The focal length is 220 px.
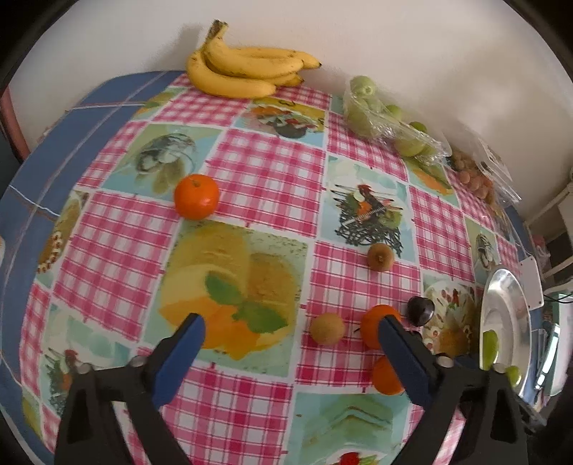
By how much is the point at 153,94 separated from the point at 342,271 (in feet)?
1.317

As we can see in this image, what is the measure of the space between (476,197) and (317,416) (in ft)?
1.523

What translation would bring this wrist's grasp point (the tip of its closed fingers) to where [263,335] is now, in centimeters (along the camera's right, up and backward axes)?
(-1.9, -2.6, -2.1)

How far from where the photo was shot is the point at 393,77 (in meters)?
0.272

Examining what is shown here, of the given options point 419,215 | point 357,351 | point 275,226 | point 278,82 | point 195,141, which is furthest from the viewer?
point 278,82

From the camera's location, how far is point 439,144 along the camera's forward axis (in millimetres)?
243

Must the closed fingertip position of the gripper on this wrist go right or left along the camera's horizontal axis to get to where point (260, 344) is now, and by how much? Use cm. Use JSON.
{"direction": "left", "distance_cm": 2.1}

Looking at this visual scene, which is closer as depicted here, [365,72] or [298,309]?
[298,309]

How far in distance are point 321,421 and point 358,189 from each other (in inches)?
9.07

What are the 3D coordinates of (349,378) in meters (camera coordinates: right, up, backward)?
(0.047, -0.101, -0.150)

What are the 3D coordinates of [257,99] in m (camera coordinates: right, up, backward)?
(-0.050, 0.234, -0.276)

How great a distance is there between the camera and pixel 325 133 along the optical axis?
0.851 feet

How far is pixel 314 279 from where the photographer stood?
17.8 cm

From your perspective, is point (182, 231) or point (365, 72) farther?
point (365, 72)

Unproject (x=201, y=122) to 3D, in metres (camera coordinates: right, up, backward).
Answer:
(-0.112, 0.162, -0.226)

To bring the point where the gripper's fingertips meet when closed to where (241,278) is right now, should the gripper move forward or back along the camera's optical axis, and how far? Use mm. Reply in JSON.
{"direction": "forward", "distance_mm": 35}

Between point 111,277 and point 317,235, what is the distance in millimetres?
187

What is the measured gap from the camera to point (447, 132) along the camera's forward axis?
32.7 cm

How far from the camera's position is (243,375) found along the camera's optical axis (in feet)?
0.449

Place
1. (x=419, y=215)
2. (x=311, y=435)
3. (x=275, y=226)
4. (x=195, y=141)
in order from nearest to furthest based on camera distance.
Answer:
(x=311, y=435), (x=275, y=226), (x=195, y=141), (x=419, y=215)

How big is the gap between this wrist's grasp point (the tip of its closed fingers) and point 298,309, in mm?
37

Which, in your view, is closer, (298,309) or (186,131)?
(298,309)

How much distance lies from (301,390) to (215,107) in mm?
345

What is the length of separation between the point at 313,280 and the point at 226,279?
70 mm

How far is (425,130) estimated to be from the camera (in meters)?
0.291

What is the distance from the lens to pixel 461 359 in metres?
0.143

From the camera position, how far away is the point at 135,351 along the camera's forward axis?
12.3 cm
